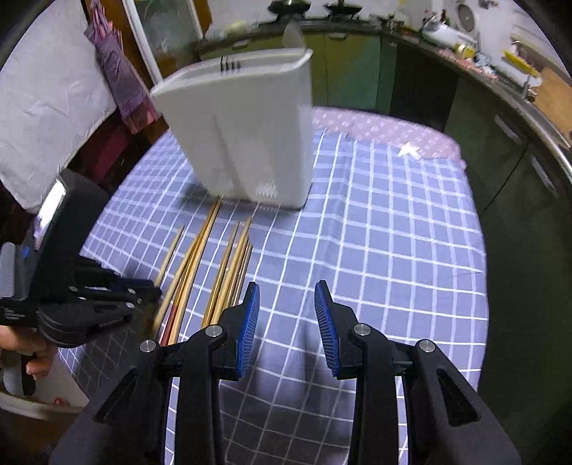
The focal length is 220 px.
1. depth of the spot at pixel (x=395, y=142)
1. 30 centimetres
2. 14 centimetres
1. 30 centimetres
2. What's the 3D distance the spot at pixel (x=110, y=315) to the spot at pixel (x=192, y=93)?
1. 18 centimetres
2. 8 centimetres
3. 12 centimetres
1. 18 centimetres
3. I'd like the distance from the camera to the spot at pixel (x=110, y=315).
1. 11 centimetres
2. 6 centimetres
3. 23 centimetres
1. 11 centimetres
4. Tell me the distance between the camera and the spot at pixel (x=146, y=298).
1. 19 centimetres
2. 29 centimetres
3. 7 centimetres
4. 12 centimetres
1. 19 centimetres
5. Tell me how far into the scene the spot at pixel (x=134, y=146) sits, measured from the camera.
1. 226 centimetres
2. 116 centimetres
2. 116 centimetres
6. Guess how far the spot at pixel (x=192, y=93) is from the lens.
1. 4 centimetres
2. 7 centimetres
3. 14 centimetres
3. 14 centimetres
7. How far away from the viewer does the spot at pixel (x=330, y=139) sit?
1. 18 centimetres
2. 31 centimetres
2. 31 centimetres
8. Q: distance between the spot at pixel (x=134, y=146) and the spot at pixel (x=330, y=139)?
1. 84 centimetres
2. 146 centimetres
2. 146 centimetres
